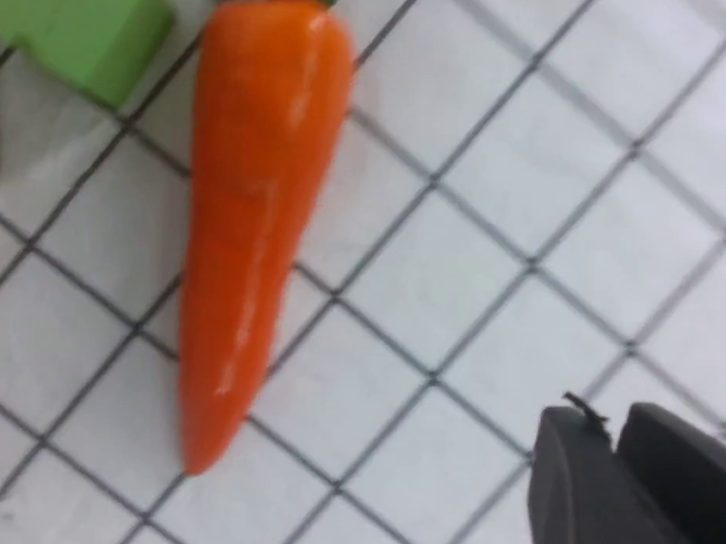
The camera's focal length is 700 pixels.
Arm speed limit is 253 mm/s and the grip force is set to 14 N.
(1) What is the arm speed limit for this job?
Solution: 253 mm/s
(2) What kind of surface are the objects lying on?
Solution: White surface with dark grid lines
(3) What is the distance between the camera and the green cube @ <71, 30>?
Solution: About 18.1 centimeters.
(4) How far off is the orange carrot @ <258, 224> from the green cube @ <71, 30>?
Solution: About 6.9 centimeters apart.
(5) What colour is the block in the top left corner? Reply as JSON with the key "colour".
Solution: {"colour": "green"}
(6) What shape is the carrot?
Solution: It is long and tapers from a thick end to a narrow, rounded tip.
